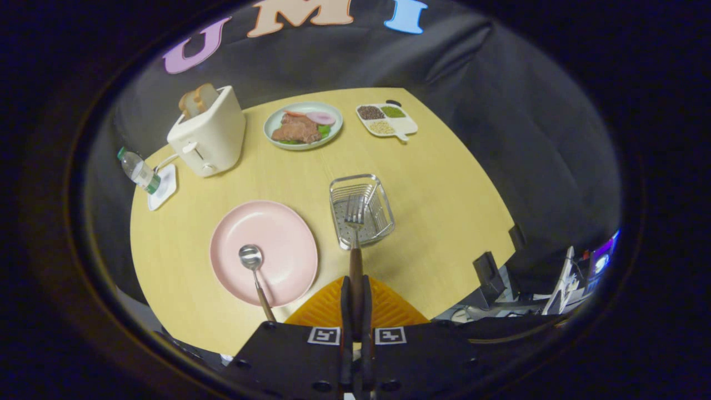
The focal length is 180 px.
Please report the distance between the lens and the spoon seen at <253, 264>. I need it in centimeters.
Approximately 26.4 cm.
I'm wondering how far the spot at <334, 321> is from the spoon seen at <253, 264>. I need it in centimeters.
Approximately 25.7 cm.
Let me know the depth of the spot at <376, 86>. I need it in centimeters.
About 63.2 cm from the camera.
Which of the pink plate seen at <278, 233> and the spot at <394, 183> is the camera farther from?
Looks like the spot at <394, 183>.
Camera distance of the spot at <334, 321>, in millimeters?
Its depth is about 78 mm.
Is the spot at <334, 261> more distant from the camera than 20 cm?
yes
